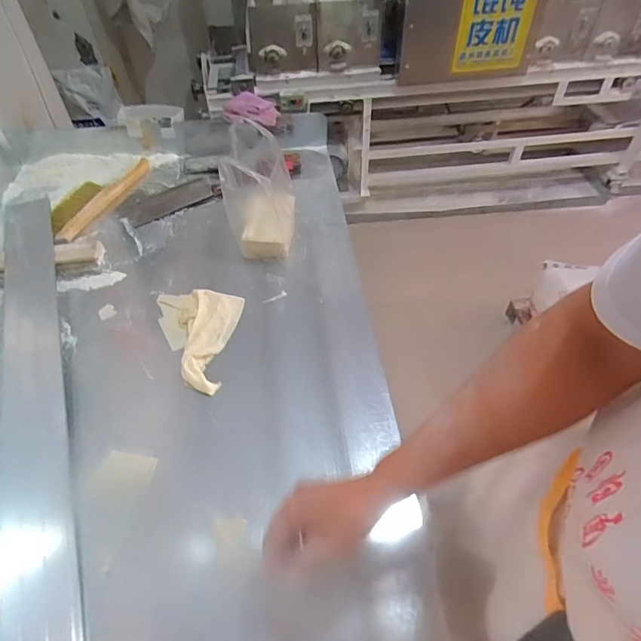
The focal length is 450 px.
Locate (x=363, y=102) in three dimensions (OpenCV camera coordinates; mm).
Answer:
(196, -984, 2031)

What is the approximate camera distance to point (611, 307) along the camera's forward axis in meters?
0.30

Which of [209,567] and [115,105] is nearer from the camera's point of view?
[209,567]

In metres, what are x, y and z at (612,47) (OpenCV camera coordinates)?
(1.402, -1.308, 2.162)

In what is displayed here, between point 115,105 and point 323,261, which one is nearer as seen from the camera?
point 323,261

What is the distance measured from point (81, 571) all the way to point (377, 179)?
2.36 meters

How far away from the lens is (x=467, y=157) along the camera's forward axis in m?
2.60

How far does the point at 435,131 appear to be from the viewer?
2.69 metres

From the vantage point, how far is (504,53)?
2020 mm

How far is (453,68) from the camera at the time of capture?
191.2 cm

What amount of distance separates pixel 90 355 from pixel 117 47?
180.6 centimetres

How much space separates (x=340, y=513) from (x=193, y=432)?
0.33 metres

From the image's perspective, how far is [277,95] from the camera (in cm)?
185.3

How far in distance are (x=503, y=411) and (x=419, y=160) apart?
2.40 m

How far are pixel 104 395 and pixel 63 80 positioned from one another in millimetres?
1821

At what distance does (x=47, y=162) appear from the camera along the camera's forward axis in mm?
1162

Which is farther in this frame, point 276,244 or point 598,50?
point 598,50

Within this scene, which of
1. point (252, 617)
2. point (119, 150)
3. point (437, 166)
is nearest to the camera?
point (252, 617)

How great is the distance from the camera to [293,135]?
4.034 ft

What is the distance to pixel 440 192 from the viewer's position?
8.791 ft

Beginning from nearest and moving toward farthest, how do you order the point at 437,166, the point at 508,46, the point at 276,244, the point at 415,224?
the point at 276,244 → the point at 508,46 → the point at 437,166 → the point at 415,224

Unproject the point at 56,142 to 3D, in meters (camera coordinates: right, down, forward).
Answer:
(-0.693, -0.465, 1.181)

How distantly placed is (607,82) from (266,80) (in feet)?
5.68
